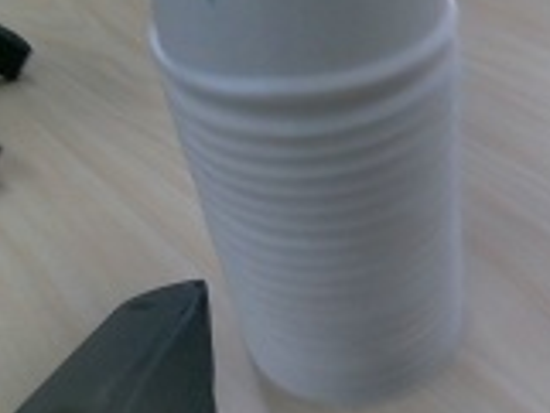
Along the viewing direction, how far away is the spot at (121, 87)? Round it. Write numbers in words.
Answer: forty-one centimetres
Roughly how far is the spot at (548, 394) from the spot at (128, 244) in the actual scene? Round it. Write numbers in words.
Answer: seventeen centimetres
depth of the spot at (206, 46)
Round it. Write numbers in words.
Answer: sixteen centimetres
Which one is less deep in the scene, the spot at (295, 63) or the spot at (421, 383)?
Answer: the spot at (295, 63)
